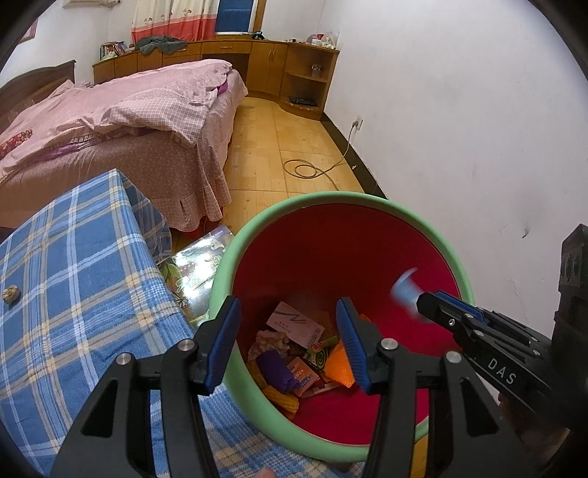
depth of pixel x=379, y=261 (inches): 10.9
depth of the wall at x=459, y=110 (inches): 22.0
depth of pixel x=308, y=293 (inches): 13.9
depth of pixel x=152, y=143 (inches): 20.5
